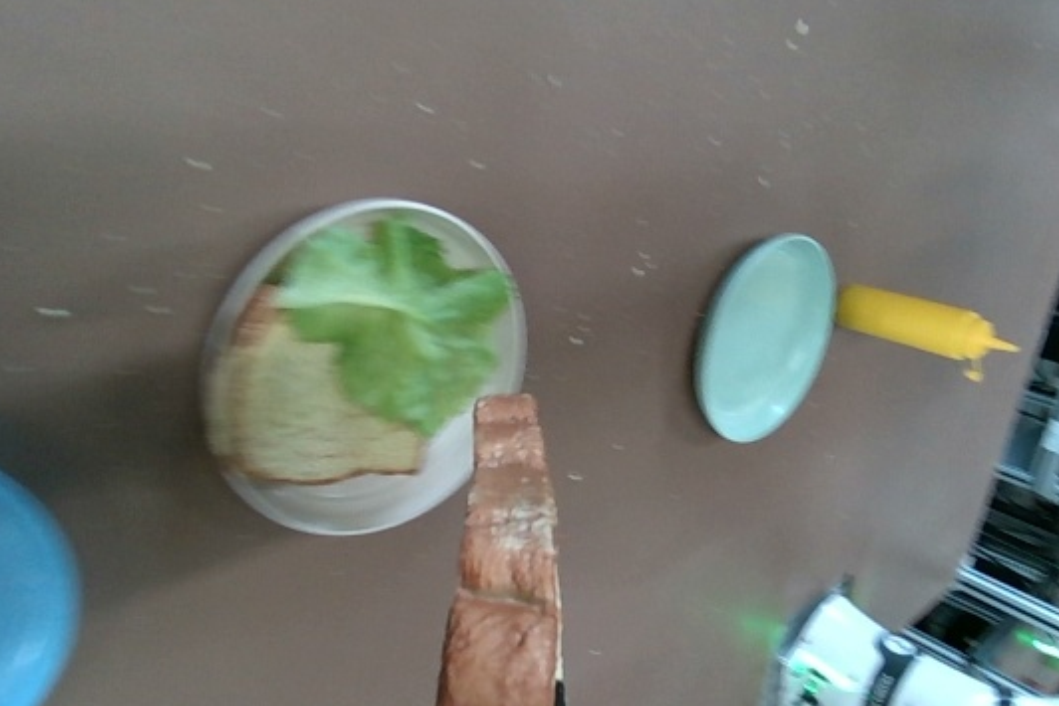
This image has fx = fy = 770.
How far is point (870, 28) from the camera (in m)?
0.686
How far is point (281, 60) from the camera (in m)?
0.367
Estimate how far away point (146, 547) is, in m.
0.407
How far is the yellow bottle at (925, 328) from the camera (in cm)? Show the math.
Actual size: about 4.7 cm
Opposite edges: (918, 349), (936, 302)
Apparent size = sqrt((936 - 918)^2 + (349 - 302)^2) = 50 px
Distance = focal length * actual size / apparent size = 770 * 4.7 / 50 = 72.4 cm
